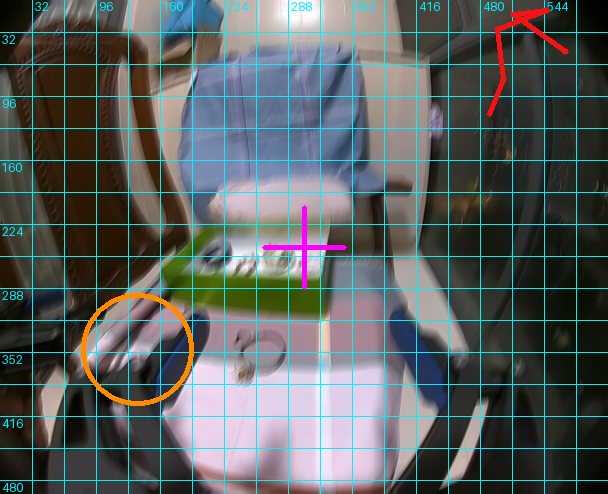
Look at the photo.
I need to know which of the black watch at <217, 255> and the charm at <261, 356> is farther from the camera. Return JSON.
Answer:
{"estimate": "black watch"}
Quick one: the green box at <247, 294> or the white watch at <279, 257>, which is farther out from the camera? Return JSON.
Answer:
{"estimate": "white watch"}
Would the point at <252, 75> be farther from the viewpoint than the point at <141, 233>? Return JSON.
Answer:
{"estimate": true}
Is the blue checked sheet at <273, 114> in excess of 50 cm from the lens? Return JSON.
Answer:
{"estimate": true}
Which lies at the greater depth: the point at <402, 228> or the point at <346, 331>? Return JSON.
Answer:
{"estimate": "point at <402, 228>"}
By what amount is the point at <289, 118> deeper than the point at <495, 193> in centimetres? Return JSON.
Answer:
{"estimate_cm": 42.8}
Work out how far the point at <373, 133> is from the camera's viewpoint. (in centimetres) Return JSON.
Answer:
{"estimate_cm": 102.8}
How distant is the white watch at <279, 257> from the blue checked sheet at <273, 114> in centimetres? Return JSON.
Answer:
{"estimate_cm": 88.1}
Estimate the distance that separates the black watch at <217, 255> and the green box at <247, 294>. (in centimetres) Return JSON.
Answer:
{"estimate_cm": 22.1}
